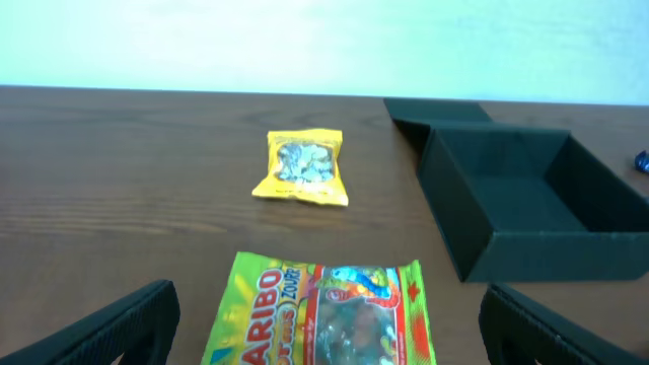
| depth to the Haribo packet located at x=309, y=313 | 10.5 in |
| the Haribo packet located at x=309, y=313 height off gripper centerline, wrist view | 5.5 in down |
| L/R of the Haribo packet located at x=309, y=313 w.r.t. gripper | Left |
